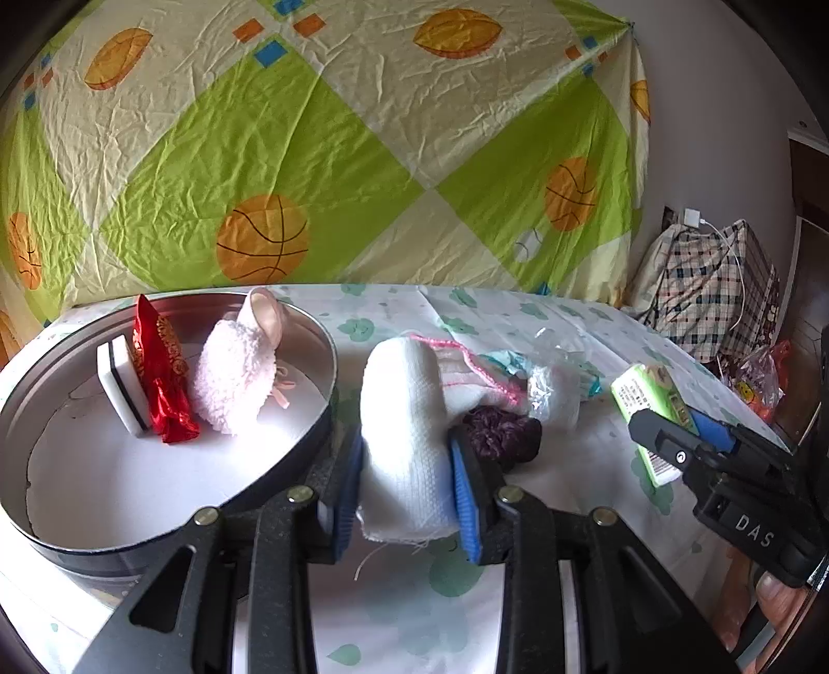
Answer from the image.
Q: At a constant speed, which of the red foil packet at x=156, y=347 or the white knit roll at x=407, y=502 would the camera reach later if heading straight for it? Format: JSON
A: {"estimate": "the red foil packet"}
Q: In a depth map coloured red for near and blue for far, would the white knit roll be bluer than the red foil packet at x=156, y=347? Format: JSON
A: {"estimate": "no"}
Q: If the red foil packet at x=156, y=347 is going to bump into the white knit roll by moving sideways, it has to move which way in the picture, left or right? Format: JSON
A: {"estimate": "right"}
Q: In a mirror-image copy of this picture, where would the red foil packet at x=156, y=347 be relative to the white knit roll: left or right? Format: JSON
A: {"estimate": "right"}
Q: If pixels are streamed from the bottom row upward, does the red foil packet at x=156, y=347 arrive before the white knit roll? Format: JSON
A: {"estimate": "no"}
